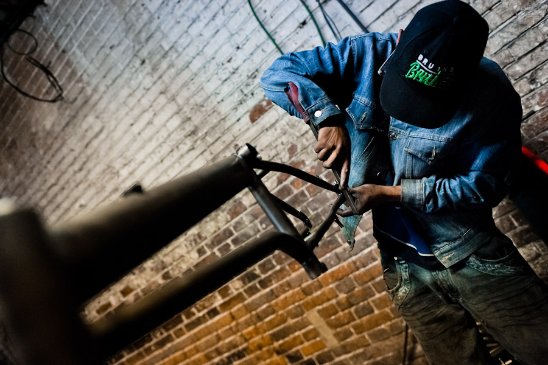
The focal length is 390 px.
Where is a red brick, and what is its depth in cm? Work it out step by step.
Position in the image: (372, 321)
Endpoints: (354, 328), (391, 314)
Size in pixels = √((391 - 354)² + (328 - 314)²) = 40 px
Actual size ≈ 15.4 cm
Depth = focal length × actual size / size in pixels = 390 × 15.4 / 40 = 150.2 cm
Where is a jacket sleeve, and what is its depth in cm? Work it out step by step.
Position in the image: (475, 160)
Endpoints: (430, 212), (520, 104)
Size in pixels = √((520 - 430)² + (212 - 104)²) = 141 px
Actual size ≈ 31.6 cm
Depth = focal length × actual size / size in pixels = 390 × 31.6 / 141 = 87.4 cm
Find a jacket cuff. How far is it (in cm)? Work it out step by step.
Position in the image: (322, 111)
Endpoints: (308, 115), (337, 107)
Size in pixels = √((337 - 308)² + (115 - 107)²) = 30 px
Actual size ≈ 7.0 cm
Depth = focal length × actual size / size in pixels = 390 × 7.0 / 30 = 91.0 cm
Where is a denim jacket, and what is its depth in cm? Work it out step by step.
Position in the image: (410, 151)
Endpoints: (284, 55), (500, 201)
Size in pixels = √((500 - 284)² + (201 - 55)²) = 261 px
Actual size ≈ 62.5 cm
Depth = focal length × actual size / size in pixels = 390 × 62.5 / 261 = 93.4 cm
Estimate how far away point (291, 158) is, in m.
1.499
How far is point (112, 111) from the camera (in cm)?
180.1
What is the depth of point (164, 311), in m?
0.435
